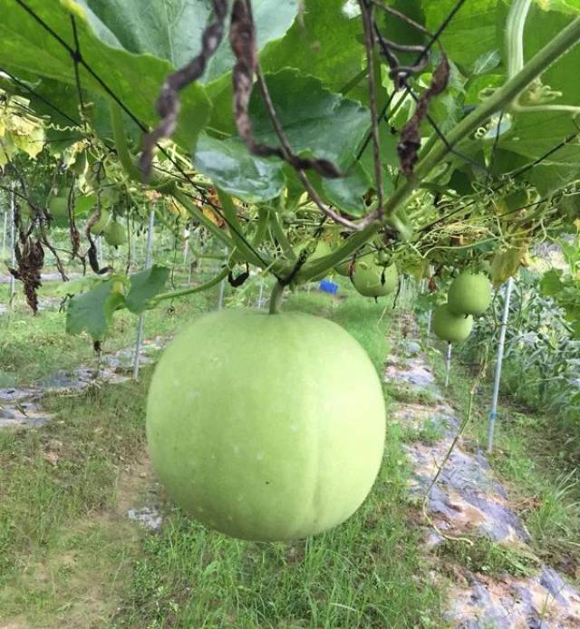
Can you tell me which is farther away, the large green leaf at column 299, row 127 or the thin branch at column 288, row 152? -> the large green leaf
Can you tell me which is farther away, pixel column 289, row 512 or pixel column 565, row 139? -> pixel column 565, row 139
How much distance separates the camera from pixel column 370, row 432? -> 122.9 cm
What's the depth of pixel column 277, row 402 in this frame? -> 116.1 cm
Calculate the distance from the large green leaf at column 299, row 127 to the thin branch at column 288, row 152. -> 30.7 cm
